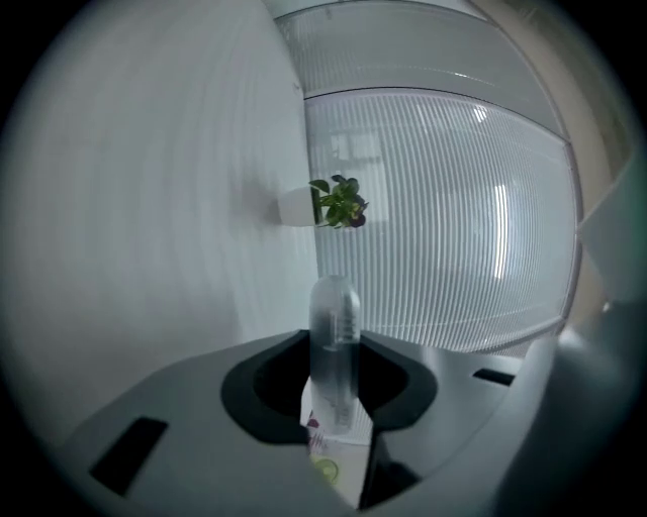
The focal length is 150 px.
For the surface at (203, 183) versus the surface at (223, 181), the deeper object is the surface at (223, 181).
From where the picture was taken, the surface at (216, 341) is about 5.1 in away.
When the surface at (416, 274) and the surface at (234, 257) are compared by distance to the camera, the closer is the surface at (234, 257).
The distance from the camera to the surface at (348, 151) exceeds that to the surface at (273, 295) by 7.0 in.
A straight line from the surface at (216, 341) to the surface at (416, 274) would be 21.0 in long.
